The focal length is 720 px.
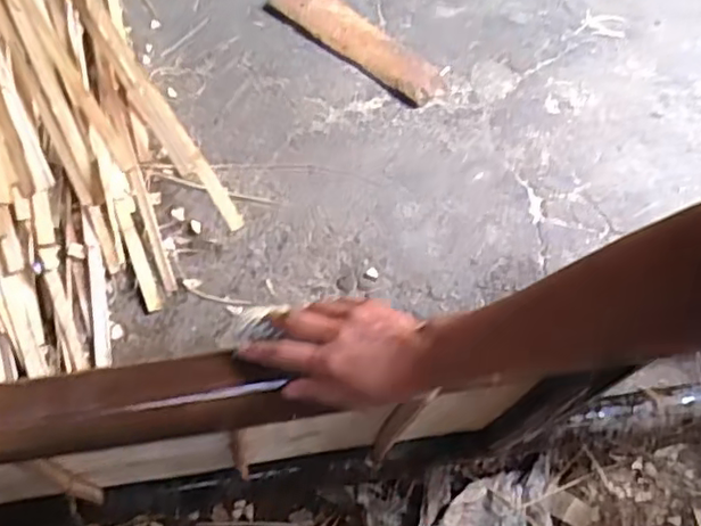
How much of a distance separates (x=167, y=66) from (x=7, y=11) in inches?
13.67

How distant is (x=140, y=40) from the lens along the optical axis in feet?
5.45

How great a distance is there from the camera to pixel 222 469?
1.10 meters

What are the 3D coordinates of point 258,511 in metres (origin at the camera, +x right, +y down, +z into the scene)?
(-0.160, 0.434, 1.194)

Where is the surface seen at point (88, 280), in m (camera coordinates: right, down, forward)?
(-0.501, 0.036, 1.323)

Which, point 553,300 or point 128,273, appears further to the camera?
point 128,273

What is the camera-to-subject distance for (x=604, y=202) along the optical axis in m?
1.52

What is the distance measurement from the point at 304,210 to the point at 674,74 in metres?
0.92

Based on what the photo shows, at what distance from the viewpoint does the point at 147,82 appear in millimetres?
1520

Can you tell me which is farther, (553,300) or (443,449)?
(443,449)

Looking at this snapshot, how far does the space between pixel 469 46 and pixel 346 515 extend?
109.9 centimetres

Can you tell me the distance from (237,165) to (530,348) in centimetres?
105.4

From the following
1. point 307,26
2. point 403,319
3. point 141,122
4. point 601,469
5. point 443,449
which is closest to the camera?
point 403,319

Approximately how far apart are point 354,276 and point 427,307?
155 mm

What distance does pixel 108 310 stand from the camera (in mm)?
1306

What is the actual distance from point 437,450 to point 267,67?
93.6 centimetres

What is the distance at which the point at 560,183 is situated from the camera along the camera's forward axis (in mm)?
1565

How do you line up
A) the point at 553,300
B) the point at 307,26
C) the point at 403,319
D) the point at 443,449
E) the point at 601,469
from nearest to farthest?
the point at 553,300, the point at 403,319, the point at 443,449, the point at 601,469, the point at 307,26

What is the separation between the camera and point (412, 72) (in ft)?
5.55

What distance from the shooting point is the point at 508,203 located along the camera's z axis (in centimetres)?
153.6

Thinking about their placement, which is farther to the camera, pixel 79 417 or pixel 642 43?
pixel 642 43

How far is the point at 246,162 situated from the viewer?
1.53m

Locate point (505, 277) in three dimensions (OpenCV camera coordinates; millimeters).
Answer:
(294, 35, 1432)
